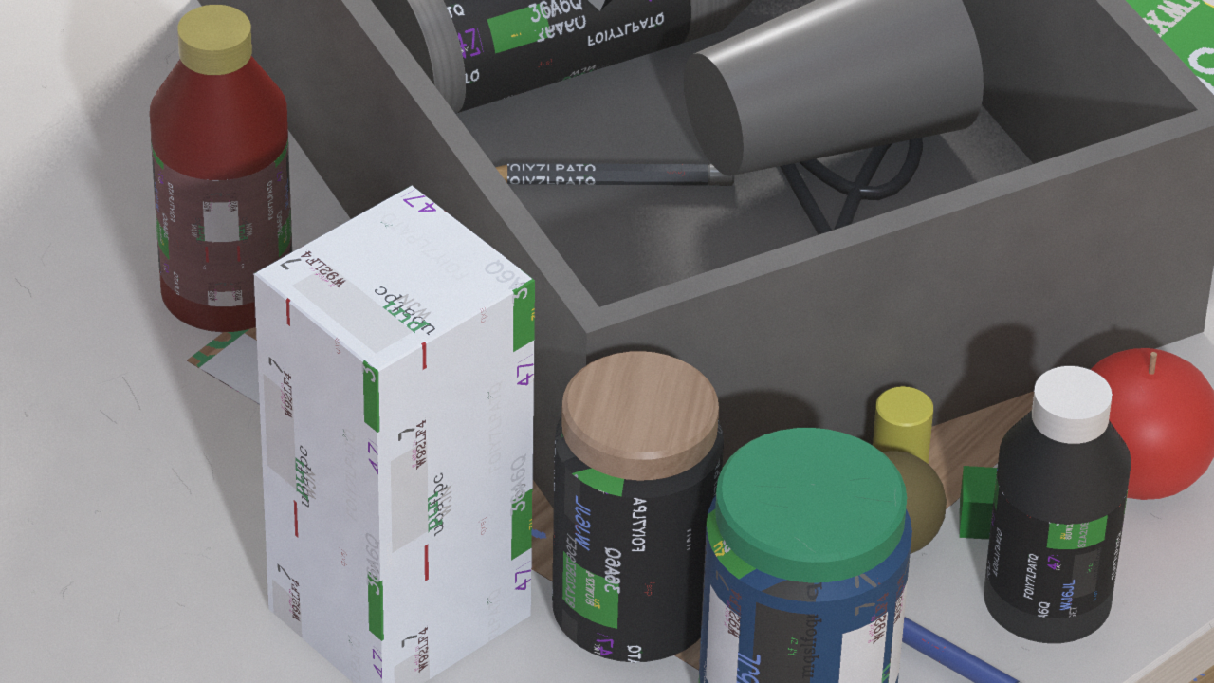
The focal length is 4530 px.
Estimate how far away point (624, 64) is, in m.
2.068
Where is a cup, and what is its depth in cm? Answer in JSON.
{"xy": [835, 82], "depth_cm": 195.9}
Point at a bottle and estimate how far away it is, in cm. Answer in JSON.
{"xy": [218, 173], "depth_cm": 187.5}
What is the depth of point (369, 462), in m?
1.691
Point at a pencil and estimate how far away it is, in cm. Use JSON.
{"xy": [614, 174], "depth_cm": 200.1}
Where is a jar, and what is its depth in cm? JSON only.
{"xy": [634, 505], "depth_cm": 173.2}
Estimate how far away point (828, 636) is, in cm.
170.8
